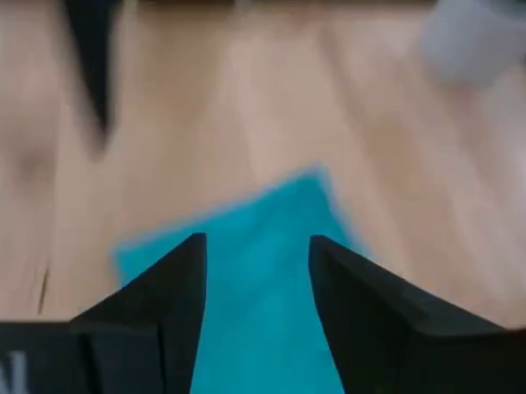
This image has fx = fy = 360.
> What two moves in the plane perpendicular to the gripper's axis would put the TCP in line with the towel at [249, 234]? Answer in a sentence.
You'd move 0.5 cm right and 5.3 cm down.
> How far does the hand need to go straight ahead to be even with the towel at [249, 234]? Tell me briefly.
Roughly 12.2 cm ahead of the tips.
